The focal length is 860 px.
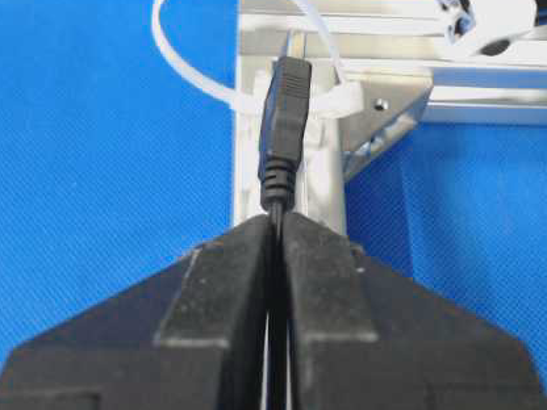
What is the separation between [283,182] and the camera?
0.147m

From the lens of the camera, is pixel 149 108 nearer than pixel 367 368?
No

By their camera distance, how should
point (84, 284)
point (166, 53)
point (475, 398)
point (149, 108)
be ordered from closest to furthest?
point (475, 398) → point (166, 53) → point (84, 284) → point (149, 108)

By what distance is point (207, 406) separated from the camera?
76 millimetres

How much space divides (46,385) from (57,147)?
0.186 metres

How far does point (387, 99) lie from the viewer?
0.790 ft

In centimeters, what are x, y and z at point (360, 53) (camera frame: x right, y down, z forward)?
(2.5, -4.4, 24.5)

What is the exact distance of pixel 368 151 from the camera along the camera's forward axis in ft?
0.789

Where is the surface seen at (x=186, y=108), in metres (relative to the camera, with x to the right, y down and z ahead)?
(-0.027, -0.030, 0.265)

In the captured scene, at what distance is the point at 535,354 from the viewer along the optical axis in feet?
0.744

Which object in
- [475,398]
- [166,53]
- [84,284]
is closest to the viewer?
[475,398]

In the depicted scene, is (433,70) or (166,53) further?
(433,70)

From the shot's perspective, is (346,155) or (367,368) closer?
(367,368)

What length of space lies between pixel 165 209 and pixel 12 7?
0.311ft

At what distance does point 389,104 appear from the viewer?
0.788ft

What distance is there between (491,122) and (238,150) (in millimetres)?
87

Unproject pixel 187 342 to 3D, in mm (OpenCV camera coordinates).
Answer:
(-9, 14, 86)

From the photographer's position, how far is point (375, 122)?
9.30 inches

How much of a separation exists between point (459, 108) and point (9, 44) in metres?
0.144

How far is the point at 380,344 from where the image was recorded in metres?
0.083

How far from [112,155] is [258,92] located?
0.054m

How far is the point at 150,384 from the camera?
7.9 cm

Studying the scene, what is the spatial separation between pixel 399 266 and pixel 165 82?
0.310 ft
